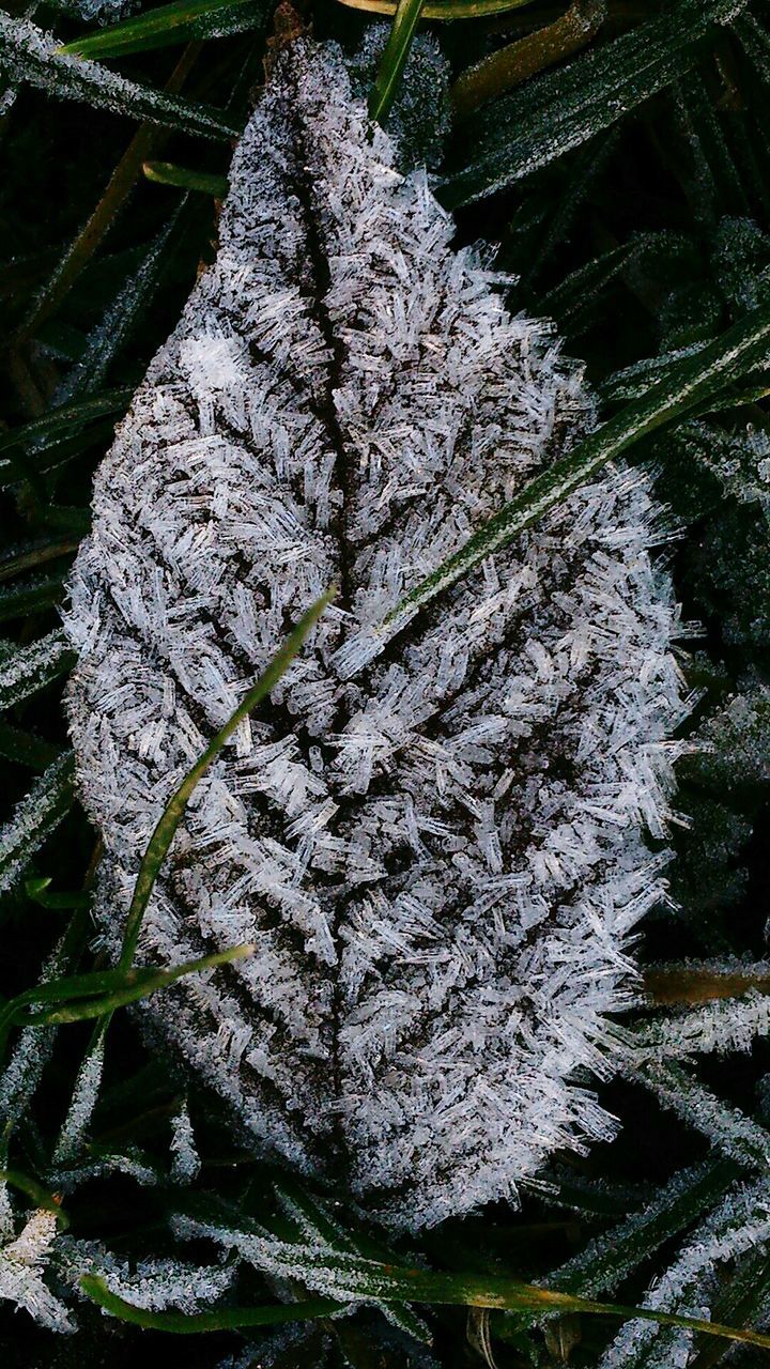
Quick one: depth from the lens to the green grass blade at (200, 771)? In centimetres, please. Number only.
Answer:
9.8
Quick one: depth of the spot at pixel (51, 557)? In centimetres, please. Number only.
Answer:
12.9
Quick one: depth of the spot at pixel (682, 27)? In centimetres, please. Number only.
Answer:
12.0
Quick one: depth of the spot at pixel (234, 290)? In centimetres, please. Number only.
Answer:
9.9
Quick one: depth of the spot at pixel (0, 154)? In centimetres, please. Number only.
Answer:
13.1
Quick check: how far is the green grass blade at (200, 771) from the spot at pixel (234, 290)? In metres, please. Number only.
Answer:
0.026
